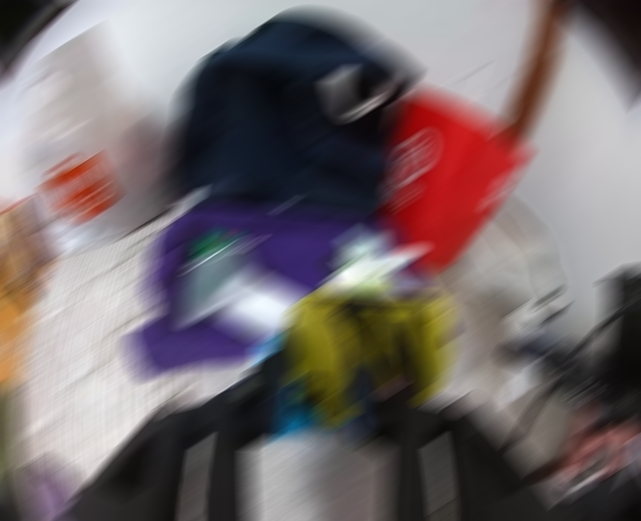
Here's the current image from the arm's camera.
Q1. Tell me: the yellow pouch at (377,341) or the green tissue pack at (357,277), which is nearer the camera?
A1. The yellow pouch is nearer the lens.

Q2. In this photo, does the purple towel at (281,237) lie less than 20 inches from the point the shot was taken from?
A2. Yes.

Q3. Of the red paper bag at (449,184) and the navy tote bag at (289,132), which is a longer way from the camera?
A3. The navy tote bag lies farther out.

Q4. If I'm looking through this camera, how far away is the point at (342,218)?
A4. I'd estimate 15.3 inches.

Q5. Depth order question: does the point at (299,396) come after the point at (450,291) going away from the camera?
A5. No.

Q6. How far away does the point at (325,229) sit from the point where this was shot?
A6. 15.3 inches, roughly.

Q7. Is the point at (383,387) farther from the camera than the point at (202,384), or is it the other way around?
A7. That would be the point at (202,384).

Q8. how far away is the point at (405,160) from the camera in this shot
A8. Close to 14.9 inches.

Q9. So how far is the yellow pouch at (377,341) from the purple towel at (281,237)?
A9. The distance is about 10.7 inches.

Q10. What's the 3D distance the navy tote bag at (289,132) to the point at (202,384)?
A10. roughly 14.9 inches

